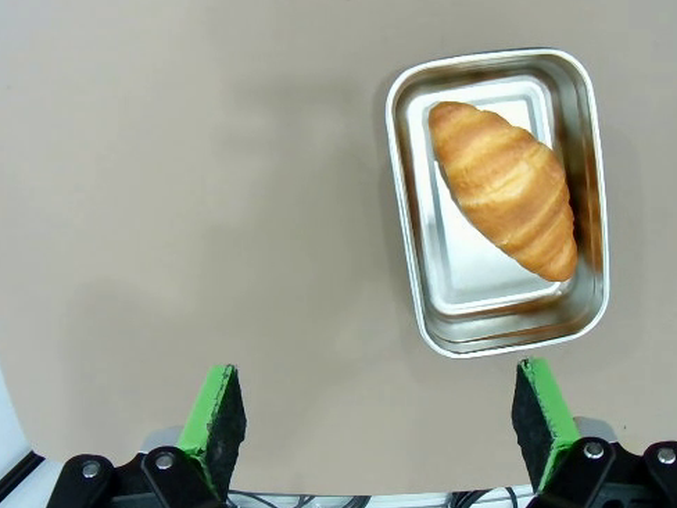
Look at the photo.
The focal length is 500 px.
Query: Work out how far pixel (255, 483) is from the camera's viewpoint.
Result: Approx. 42.3 cm.
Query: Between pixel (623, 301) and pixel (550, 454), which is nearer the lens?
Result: Pixel (550, 454).
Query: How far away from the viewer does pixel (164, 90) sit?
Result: Approx. 34.3 cm.
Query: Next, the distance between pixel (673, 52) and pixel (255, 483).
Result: Approx. 50.2 cm.
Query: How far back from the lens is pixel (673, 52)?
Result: Approx. 29.6 cm.
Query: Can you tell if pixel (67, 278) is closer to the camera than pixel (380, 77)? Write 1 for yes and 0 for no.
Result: 0
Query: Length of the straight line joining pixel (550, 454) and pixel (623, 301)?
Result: Approx. 30.7 cm.
